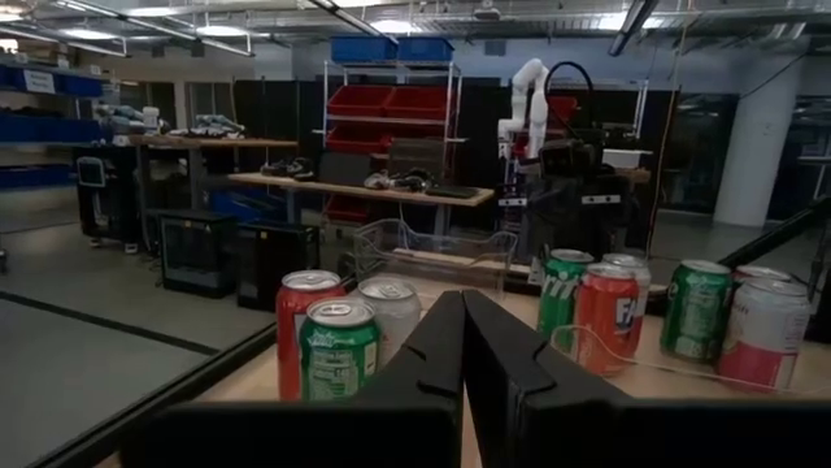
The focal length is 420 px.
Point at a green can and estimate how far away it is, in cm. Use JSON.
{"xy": [339, 330], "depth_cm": 30.5}
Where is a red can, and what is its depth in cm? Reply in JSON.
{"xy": [607, 293], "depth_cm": 46.5}
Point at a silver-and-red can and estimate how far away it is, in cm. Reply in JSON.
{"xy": [771, 306], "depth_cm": 44.9}
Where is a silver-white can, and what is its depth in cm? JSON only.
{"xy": [387, 293], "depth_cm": 38.0}
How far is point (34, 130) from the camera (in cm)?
341.5
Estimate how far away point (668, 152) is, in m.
4.376
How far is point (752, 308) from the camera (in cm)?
46.2
